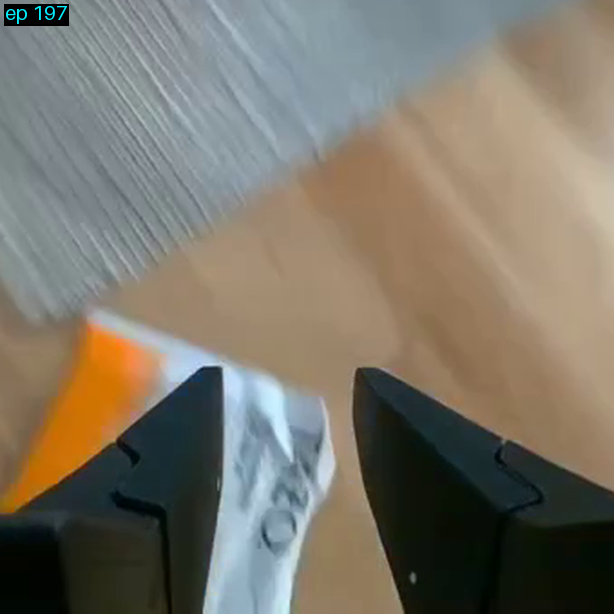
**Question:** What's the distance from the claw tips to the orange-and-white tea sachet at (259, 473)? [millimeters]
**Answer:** 66 mm

